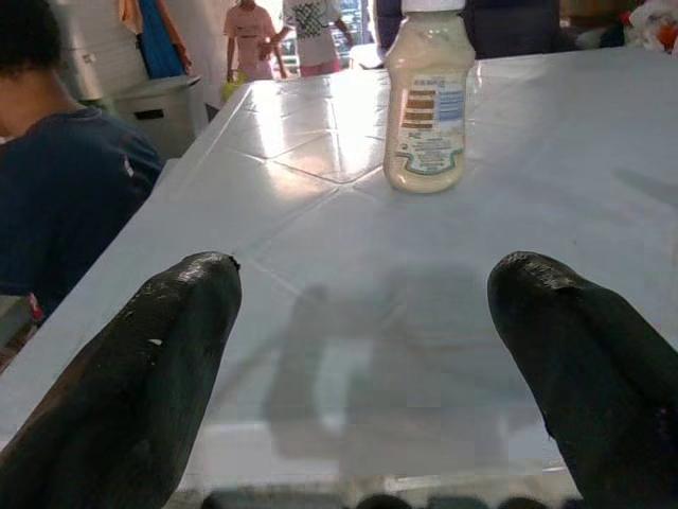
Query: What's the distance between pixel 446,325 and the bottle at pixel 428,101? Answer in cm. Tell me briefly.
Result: Looks like 15.1 centimeters.
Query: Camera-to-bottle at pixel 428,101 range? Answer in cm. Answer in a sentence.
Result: I'd estimate 28.1 centimeters.
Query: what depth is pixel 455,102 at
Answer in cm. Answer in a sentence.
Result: That's 28.2 centimeters.
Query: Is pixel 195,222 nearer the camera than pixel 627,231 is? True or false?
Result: false
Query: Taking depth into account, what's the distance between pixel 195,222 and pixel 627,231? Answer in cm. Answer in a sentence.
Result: It comes to 31.1 centimeters.
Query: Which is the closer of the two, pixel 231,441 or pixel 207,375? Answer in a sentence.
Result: It's pixel 207,375.
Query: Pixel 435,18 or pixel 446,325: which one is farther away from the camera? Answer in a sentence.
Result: Pixel 435,18, it's more distant.
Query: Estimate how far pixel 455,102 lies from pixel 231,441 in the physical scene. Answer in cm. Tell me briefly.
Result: About 23.9 centimeters.
